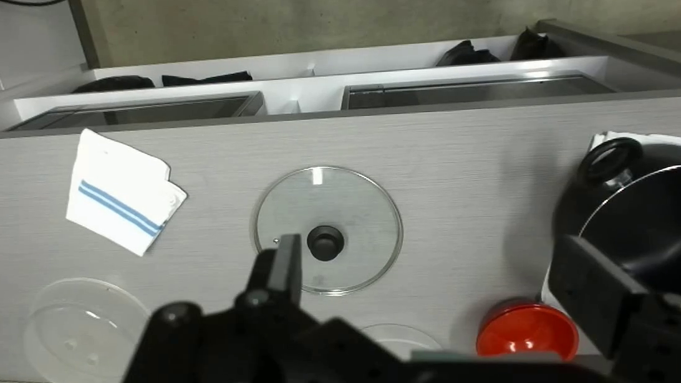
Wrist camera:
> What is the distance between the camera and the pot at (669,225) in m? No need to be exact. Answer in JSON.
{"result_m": 0.70}
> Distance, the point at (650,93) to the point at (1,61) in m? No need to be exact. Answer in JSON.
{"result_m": 1.40}
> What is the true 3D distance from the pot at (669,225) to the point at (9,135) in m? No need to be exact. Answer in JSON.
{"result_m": 1.05}
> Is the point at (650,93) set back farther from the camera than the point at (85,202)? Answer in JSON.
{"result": false}
